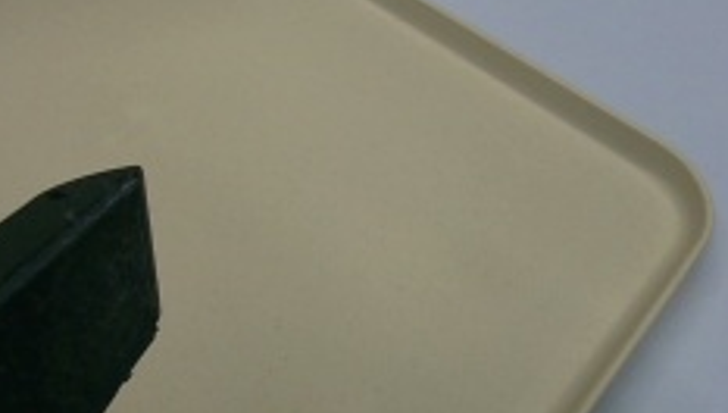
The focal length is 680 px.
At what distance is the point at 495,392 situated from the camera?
0.653 feet

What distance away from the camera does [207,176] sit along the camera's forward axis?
246mm

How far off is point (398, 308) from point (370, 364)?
0.067 ft

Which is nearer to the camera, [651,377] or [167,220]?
[651,377]

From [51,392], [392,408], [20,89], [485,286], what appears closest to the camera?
[51,392]

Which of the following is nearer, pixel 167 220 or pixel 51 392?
pixel 51 392

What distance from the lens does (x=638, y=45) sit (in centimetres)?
30.5

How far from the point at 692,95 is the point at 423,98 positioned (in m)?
0.12

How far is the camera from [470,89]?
27.8 centimetres

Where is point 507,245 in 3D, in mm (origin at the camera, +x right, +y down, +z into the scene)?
(49, 13, 231)

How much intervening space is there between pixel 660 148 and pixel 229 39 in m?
0.18

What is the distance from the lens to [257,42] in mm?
291

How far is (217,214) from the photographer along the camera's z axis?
236 mm

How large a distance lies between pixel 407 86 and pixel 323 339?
0.12 metres

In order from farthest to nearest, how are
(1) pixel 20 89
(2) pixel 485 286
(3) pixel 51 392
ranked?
(1) pixel 20 89
(2) pixel 485 286
(3) pixel 51 392

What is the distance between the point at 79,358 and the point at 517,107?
0.731 feet

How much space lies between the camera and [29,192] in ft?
0.79

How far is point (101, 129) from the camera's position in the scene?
25.8cm

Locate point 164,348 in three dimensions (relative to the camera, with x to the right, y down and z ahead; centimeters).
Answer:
(-5.7, 4.1, 20.6)

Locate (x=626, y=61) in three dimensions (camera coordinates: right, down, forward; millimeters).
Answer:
(121, -67, 298)

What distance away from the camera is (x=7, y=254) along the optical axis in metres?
0.07

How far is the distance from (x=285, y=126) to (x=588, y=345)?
0.13 metres

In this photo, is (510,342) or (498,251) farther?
(498,251)
